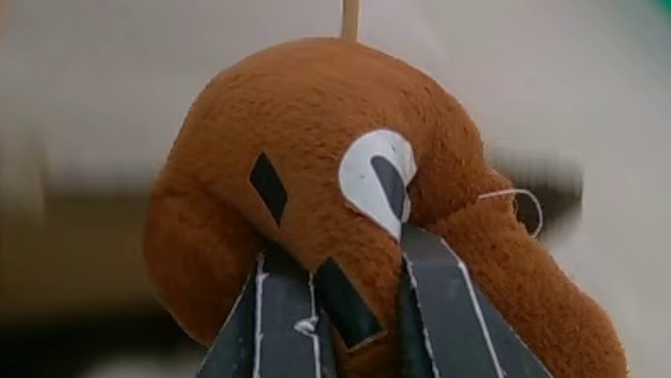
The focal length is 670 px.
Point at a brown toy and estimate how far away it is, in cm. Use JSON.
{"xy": [317, 144], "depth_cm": 8.4}
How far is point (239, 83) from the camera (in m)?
0.096
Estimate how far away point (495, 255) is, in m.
0.093
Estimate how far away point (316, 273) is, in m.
0.076
